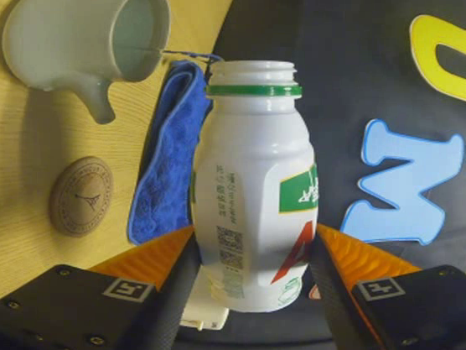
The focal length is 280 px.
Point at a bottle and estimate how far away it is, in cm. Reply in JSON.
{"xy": [253, 199], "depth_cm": 9.9}
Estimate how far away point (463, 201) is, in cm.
50.3
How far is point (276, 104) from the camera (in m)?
0.10
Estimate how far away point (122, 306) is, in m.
0.06
